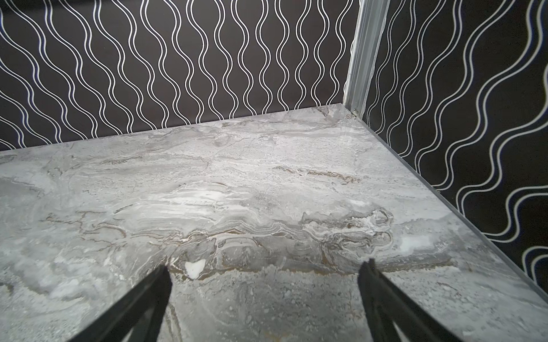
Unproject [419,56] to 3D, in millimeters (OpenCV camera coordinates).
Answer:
(239, -158, 293)

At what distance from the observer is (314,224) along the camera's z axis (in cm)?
22.1

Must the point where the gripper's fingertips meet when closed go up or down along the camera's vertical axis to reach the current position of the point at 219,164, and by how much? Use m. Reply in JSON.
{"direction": "up", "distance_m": 0.054}

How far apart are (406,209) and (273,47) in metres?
0.358

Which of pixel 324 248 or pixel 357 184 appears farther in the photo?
pixel 357 184

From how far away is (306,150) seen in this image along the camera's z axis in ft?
1.072

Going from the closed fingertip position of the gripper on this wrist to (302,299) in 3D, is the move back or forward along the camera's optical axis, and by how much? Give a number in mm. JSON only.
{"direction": "forward", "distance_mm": 74}

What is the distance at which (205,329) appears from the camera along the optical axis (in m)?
0.158

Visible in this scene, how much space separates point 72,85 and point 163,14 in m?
0.242

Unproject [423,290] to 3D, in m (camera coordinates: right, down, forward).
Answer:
(0.137, 0.101, 0.165)

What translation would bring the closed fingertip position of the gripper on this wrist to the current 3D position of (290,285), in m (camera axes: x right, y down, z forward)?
(0.025, 0.054, 0.083)

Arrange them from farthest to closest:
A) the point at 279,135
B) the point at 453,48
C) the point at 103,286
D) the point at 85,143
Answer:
the point at 85,143 → the point at 279,135 → the point at 453,48 → the point at 103,286

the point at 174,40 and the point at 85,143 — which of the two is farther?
the point at 85,143

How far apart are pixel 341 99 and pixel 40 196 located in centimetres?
59.6

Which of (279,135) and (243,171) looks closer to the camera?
(243,171)

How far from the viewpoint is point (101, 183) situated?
306 mm

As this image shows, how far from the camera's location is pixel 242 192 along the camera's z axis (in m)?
0.267

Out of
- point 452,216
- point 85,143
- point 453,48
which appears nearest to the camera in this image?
point 452,216

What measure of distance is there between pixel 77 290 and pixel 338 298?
0.251 meters

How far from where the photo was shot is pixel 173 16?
35.2 centimetres

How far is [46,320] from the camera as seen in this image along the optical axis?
17.2 centimetres

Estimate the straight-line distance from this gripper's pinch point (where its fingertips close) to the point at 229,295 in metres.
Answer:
0.106

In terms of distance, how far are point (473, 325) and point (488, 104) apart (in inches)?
8.40

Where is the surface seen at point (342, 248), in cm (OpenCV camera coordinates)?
(8.1, 8.0, 19.8)

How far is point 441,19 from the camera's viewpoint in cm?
25.3

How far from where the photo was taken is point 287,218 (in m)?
0.230

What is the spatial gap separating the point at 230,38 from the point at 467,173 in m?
0.433
